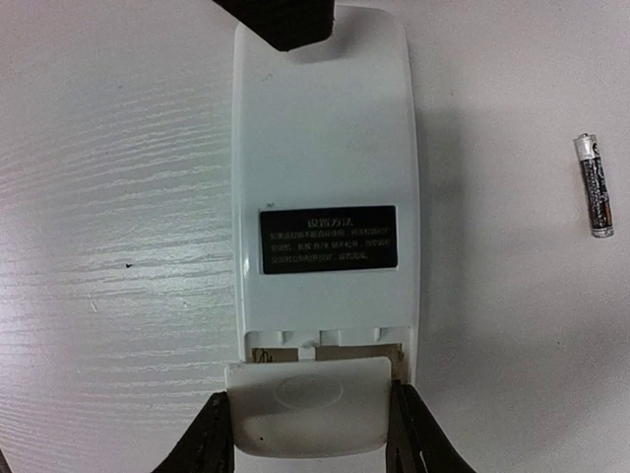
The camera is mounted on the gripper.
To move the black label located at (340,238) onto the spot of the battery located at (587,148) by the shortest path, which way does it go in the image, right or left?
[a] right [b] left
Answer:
a
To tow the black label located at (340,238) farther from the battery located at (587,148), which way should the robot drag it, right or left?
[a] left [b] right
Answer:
a
